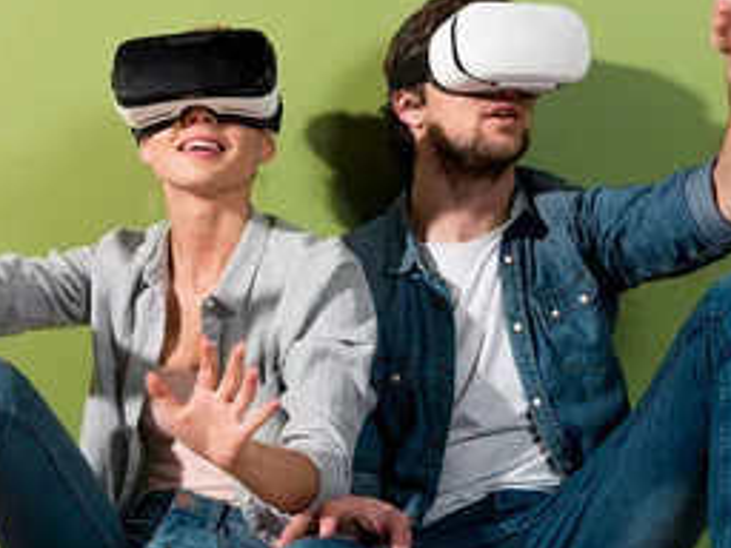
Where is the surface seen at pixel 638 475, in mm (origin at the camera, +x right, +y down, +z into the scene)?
(303, 225, 1796)

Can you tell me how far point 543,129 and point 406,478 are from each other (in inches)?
25.9

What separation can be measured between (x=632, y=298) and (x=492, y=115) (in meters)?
0.52

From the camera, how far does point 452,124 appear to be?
2061 millimetres

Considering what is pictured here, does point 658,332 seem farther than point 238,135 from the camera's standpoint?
Yes

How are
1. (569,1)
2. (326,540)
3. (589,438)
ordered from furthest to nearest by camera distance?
1. (569,1)
2. (589,438)
3. (326,540)

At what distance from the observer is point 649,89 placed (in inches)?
95.3

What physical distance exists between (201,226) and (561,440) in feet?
1.70

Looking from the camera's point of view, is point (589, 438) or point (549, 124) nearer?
point (589, 438)

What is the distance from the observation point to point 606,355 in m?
2.05

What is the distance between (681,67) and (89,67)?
2.89ft

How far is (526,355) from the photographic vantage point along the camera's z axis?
202 cm

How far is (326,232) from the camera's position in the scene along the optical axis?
237 centimetres

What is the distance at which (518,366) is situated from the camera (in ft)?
6.63

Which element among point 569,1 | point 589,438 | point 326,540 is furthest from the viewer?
point 569,1

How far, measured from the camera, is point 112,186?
7.68ft

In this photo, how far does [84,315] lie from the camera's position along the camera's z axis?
2029 mm

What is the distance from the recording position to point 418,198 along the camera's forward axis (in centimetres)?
217

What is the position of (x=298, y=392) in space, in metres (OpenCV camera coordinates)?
(-0.08, 0.13, 1.78)

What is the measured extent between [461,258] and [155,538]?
56cm

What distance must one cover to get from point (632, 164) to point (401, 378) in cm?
60

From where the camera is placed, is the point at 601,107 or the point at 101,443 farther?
the point at 601,107

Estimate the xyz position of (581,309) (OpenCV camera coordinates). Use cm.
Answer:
(27, 5, 205)
